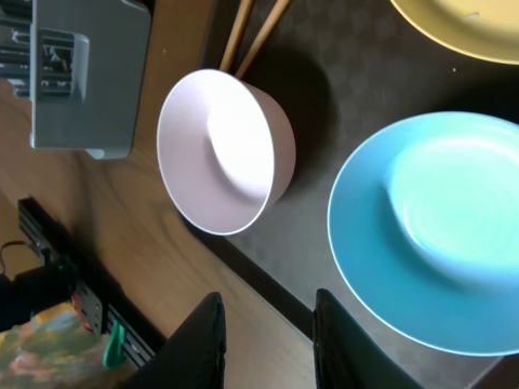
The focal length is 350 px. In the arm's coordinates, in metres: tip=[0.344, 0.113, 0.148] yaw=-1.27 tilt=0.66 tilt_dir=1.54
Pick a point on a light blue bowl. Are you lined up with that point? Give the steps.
Light blue bowl: at (470, 232)
Spot straight below the gripper: (411, 205)
Offset right in the picture ≈ 0.033 m
Offset up in the picture ≈ -0.011 m
Picture right, in the arm's axes = (cos(yaw), sin(yaw)) = (cos(-1.27), sin(-1.27)) = (0.296, -0.955)
Picture up, in the arm's axes = (-sin(yaw), cos(yaw)) = (0.955, 0.296)
Move = offset right × picture right + offset up × picture up = 0.033 × (0.296, -0.955) + (-0.011) × (0.955, 0.296) = (-0.001, -0.035) m
Target = tip + move = (0.344, 0.113) + (-0.001, -0.035) = (0.343, 0.078) m
Distance to move = √((-0.001)² + (-0.035)²) = 0.035 m
Lined up (within 0.02 m)? 0.035 ≥ 0.02, so no
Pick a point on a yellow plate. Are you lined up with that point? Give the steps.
Yellow plate: at (508, 31)
Spot straight below the gripper: (411, 205)
Offset right in the picture ≈ 0.038 m
Offset up in the picture ≈ 0.095 m
Picture right, in the arm's axes = (cos(yaw), sin(yaw)) = (cos(-1.27), sin(-1.27)) = (0.296, -0.955)
Picture up, in the arm's axes = (-sin(yaw), cos(yaw)) = (0.955, 0.296)
Move = offset right × picture right + offset up × picture up = 0.038 × (0.296, -0.955) + 0.095 × (0.955, 0.296) = (0.102, -0.008) m
Target = tip + move = (0.344, 0.113) + (0.102, -0.008) = (0.446, 0.105) m
Distance to move = √(0.102² + (-0.008)²) = 0.102 m
Lined up (within 0.02 m)? 0.102 ≥ 0.02, so no
